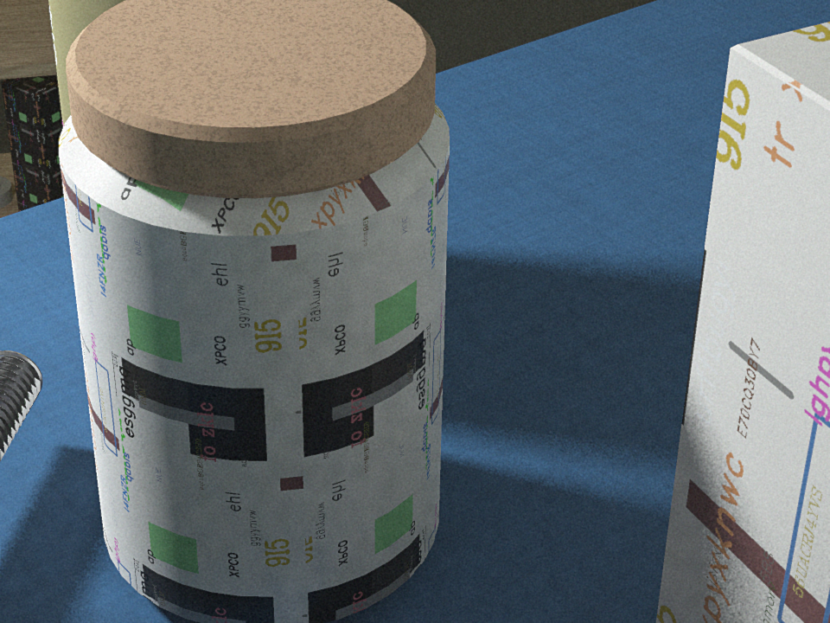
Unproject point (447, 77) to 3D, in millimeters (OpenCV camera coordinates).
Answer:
(12, -84, 613)

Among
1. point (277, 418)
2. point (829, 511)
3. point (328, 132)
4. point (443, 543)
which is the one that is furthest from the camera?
point (443, 543)

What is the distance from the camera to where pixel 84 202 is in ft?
1.087

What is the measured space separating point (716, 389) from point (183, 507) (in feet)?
0.397

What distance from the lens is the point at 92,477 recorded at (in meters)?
0.426

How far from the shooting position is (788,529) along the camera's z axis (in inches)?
11.44

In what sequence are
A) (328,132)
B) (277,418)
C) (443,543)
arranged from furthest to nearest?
1. (443,543)
2. (277,418)
3. (328,132)

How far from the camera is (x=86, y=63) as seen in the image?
331mm

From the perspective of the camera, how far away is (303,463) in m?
0.350

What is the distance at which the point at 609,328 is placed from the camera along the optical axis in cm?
48.3

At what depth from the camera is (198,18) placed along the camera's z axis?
34.9cm

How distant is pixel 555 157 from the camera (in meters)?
0.565

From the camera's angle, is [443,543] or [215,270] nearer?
[215,270]

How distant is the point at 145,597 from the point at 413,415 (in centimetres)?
7.6

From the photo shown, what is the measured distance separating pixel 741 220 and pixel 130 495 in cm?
15.5

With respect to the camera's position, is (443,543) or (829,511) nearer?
(829,511)

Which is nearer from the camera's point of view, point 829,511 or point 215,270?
point 829,511

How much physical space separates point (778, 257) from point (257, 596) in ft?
0.495

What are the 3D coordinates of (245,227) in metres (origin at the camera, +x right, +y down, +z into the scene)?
(-0.032, -0.016, 0.318)

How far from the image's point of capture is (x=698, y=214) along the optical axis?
0.536 meters

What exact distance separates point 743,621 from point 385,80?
0.121 metres

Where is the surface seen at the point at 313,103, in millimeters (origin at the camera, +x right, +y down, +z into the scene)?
(-19, -39, 318)

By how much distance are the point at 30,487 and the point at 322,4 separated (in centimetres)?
14.8
